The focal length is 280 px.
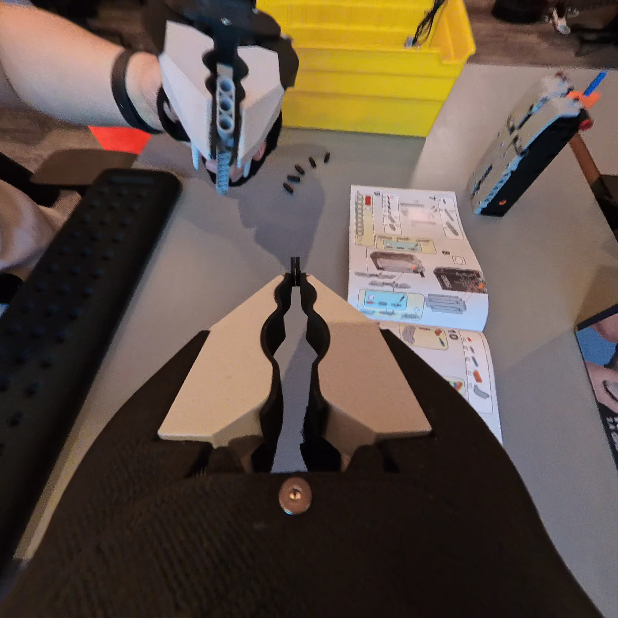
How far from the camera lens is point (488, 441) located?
0.065 meters

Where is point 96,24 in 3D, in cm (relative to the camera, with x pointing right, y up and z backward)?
(-169.4, 226.8, -210.6)

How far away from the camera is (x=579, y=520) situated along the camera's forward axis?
0.205 meters

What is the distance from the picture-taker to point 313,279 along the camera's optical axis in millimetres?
125

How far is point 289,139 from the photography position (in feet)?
1.267

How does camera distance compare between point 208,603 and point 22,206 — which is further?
point 22,206

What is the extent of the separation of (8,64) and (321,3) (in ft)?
1.351

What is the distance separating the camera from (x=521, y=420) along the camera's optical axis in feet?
0.762

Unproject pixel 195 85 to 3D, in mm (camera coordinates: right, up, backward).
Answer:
(-53, 105, -126)

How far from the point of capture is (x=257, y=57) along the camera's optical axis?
160mm

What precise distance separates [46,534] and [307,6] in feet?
2.044

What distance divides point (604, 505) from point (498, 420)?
80 millimetres

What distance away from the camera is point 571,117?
22.8 centimetres

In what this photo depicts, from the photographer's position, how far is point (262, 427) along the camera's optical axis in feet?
0.235

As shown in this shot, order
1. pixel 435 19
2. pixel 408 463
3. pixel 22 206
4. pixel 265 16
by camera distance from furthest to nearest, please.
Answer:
pixel 435 19
pixel 22 206
pixel 265 16
pixel 408 463

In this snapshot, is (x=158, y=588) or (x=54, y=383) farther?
(x=54, y=383)

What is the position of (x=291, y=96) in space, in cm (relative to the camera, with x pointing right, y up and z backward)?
(-2.3, 27.6, -35.4)

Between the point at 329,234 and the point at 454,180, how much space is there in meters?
0.182

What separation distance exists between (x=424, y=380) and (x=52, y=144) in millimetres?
2208

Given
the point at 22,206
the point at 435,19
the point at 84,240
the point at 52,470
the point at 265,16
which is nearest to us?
the point at 265,16

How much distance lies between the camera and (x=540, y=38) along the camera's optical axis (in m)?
2.023

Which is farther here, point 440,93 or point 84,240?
point 440,93

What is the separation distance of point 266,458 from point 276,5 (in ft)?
2.012
